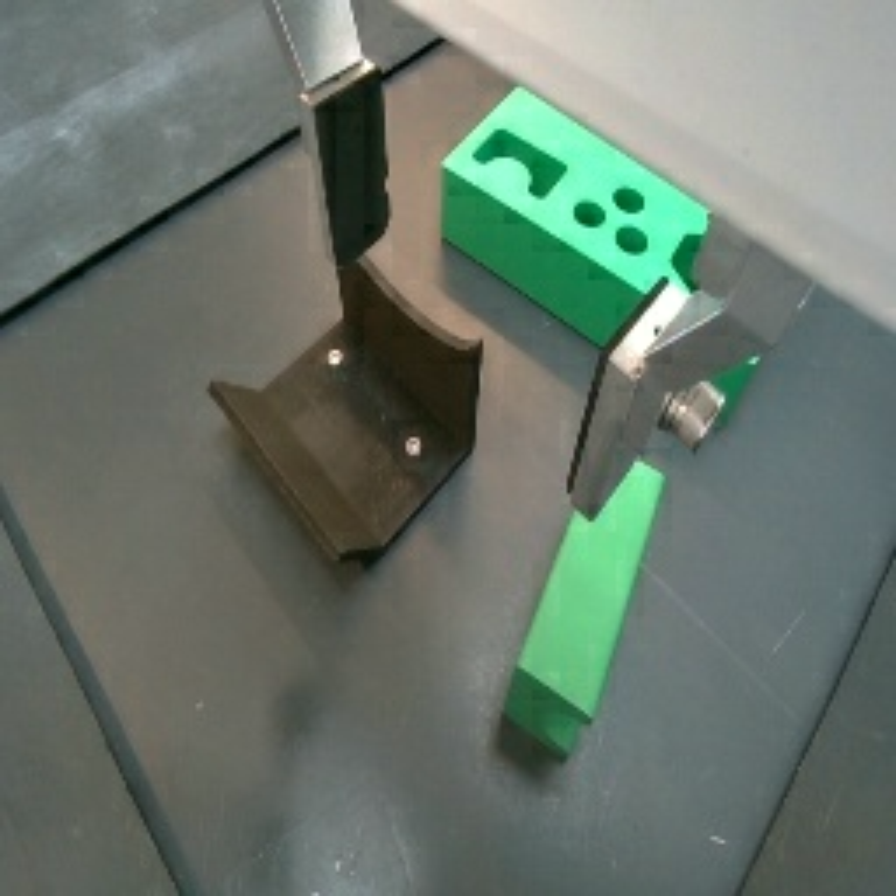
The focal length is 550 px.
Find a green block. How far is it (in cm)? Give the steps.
Location: (561, 670)
Edge pixels: (542, 591), (622, 615)
Apparent span = sqrt((622 - 542)^2 + (615 - 591)^2) = 84 px
Actual span: about 3.5 cm
Depth = focal length * actual span / apparent span = 550 * 3.5 / 84 = 22.9 cm
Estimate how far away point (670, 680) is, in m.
0.284
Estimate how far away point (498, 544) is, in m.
0.317
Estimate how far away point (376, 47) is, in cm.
52.1
